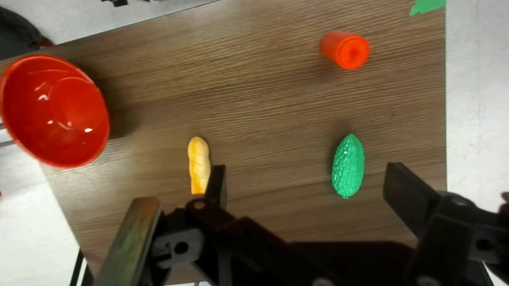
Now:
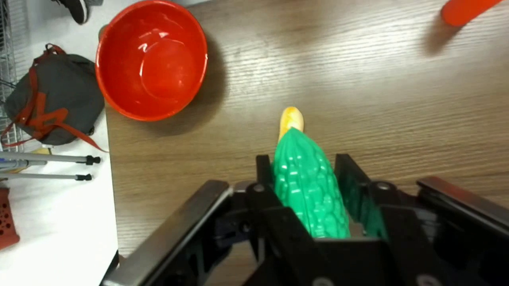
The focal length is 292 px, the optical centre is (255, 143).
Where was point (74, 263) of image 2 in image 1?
[61, 211]
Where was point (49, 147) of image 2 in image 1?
out of view
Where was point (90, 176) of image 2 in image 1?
hidden
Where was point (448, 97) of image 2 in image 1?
[325, 120]
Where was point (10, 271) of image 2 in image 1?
[5, 224]
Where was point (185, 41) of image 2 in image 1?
[82, 84]
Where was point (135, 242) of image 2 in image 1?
[94, 244]
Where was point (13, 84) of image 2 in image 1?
out of view
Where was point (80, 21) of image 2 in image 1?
out of view
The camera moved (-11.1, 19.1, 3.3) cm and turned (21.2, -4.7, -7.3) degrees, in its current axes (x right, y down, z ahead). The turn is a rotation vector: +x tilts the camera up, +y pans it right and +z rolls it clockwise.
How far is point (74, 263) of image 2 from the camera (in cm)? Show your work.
Same point in image 1: (61, 211)
Lens distortion: small
Without the rotation = (61, 211) rotated by (-21.2, 4.7, 7.3) degrees = (53, 305)
Parallax in y = 305 - 263 = 42 px
Pixels from centre = 305 - 143 = 162 px
Depth = (focal length * move down - pixels from centre * move ahead) / parallax = (292 * 19.1 - 162 * 3.3) / 42 = (5577.2 - 534.6) / 42 = 5042.6 / 42 = 120.1 cm
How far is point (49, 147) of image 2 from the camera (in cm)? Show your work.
Same point in image 1: out of view, so can't triangulate
Depth ~ 120.7 cm
